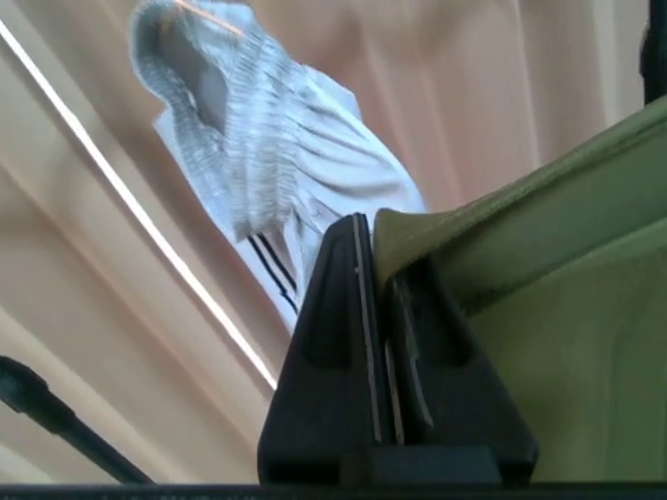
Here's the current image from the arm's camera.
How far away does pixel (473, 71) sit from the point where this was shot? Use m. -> Around 0.575 meters.
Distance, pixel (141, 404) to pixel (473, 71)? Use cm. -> I get 66.3 centimeters.
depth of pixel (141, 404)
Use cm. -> Roughly 67.5 centimeters.
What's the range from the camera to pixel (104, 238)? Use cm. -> Its depth is about 52.6 centimeters.
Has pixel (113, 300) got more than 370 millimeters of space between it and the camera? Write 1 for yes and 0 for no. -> 1
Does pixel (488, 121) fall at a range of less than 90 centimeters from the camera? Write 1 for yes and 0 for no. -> 1
